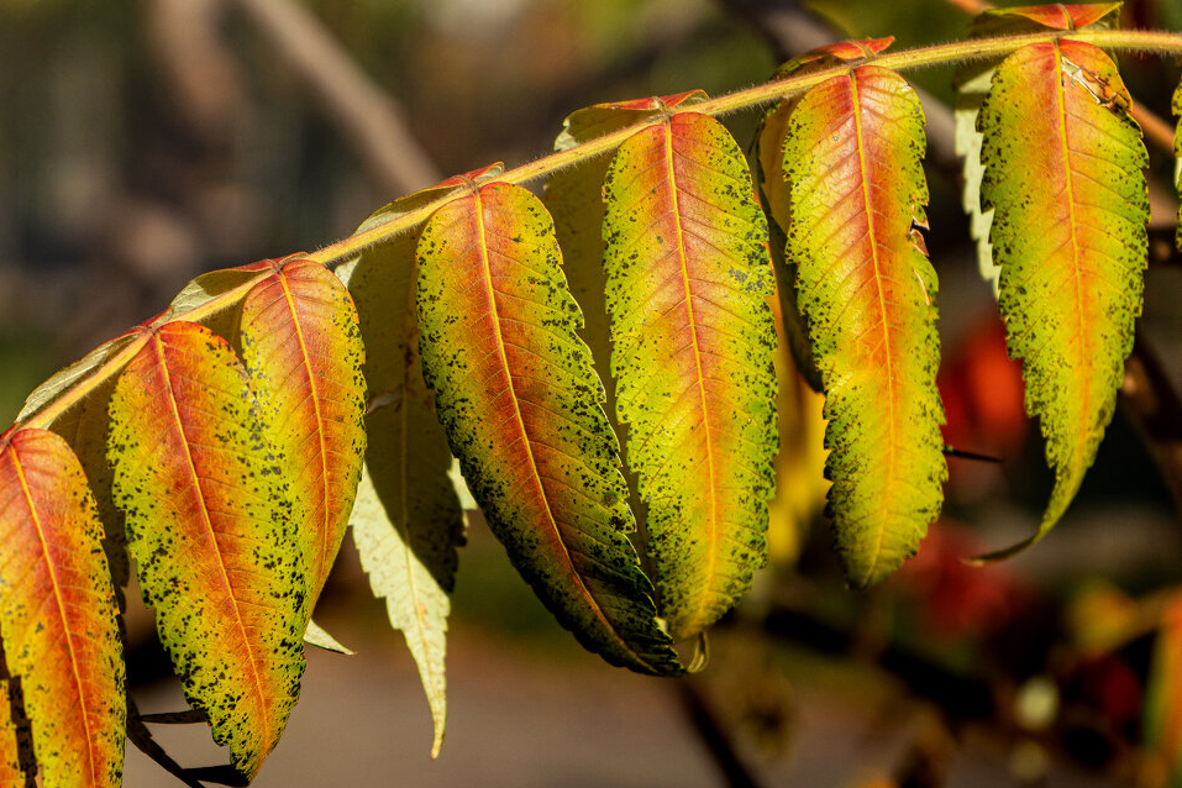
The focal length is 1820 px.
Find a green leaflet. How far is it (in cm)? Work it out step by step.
Position in the image: (405, 469)
Opposite edges: (379, 211), (432, 750)
Apparent size = √((432 − 379)² + (750 − 211)²) = 542 px
Actual size ≈ 8.3 cm
Depth = focal length × actual size / apparent size = 1820 × 8.3 / 542 = 27.9 cm
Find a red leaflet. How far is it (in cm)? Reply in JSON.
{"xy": [56, 639], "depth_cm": 25.3}
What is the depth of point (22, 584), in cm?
25.3
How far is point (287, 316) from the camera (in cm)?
26.0
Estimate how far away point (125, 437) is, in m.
0.26
